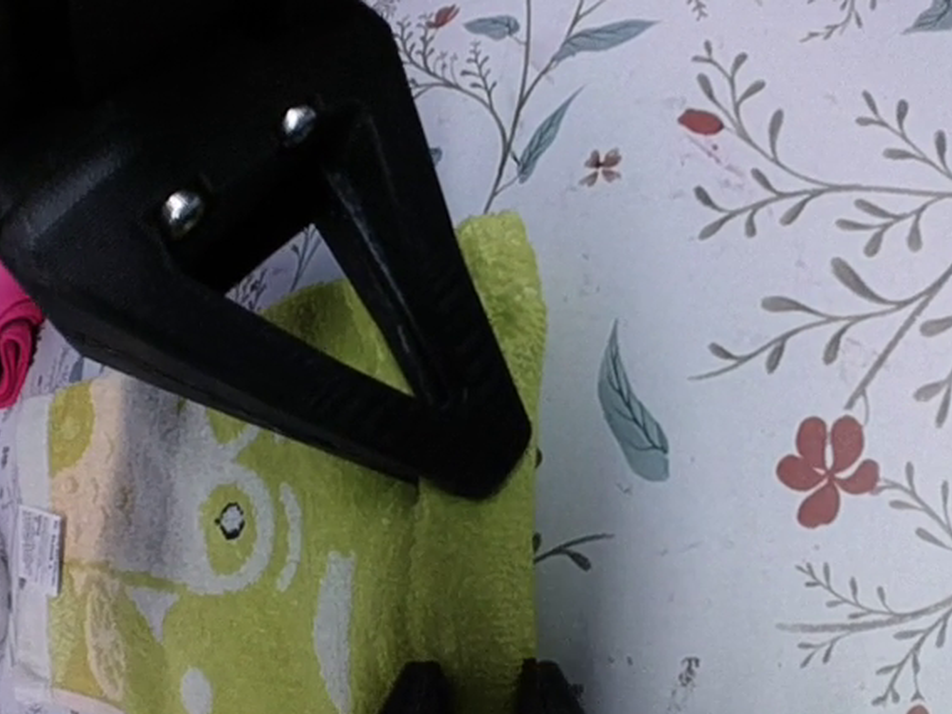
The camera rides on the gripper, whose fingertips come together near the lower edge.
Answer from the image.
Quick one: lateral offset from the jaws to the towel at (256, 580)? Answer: Left by 0.05 metres
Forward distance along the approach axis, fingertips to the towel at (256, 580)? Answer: 0.03 metres
